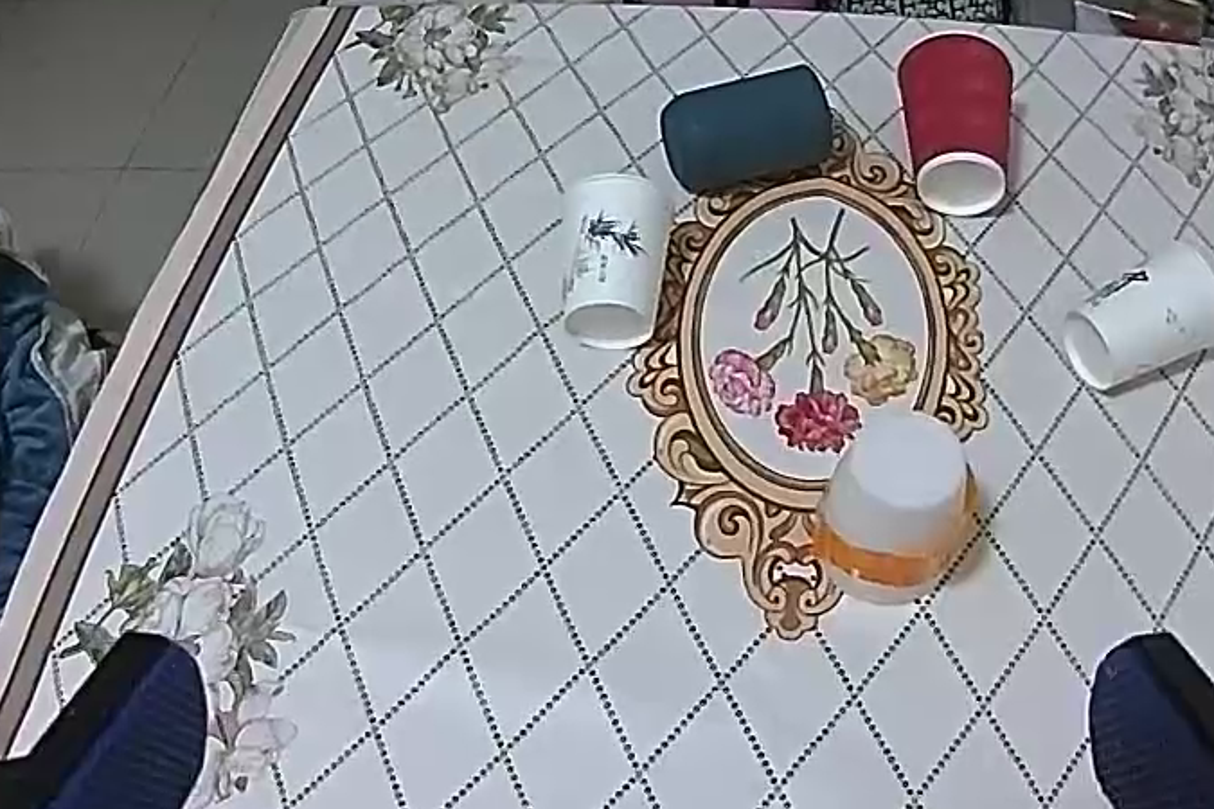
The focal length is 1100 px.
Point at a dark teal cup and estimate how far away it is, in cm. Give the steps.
Pixel: (747, 128)
Endpoints: (664, 152), (836, 113)
Apparent size = √((836 - 664)² + (152 - 113)²) = 176 px
Actual size ≈ 11.7 cm
Depth = focal length · actual size / apparent size = 1100 · 11.7 / 176 = 73.1 cm
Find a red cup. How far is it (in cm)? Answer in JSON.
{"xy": [955, 124], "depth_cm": 70.3}
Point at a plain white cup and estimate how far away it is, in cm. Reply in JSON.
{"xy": [1146, 319], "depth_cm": 60.1}
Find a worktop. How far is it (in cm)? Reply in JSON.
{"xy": [454, 538], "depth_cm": 58.8}
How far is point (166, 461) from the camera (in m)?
0.623
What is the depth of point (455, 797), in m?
0.492
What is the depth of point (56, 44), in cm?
216.4
